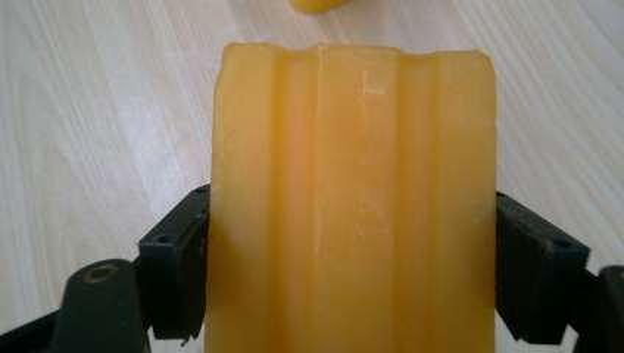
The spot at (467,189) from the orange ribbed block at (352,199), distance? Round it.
3 cm

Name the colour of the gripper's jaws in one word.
Black

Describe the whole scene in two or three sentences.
A yellow-orange block with vertical grooves is in the centre, between the two black jaws of a gripper. Behind it is a pale surface with a wood-grain pattern. A small part of another yellow object shows at the top edge.

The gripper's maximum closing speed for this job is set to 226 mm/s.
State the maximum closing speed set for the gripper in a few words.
226 mm/s

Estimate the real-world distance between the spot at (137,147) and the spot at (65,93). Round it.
5 cm

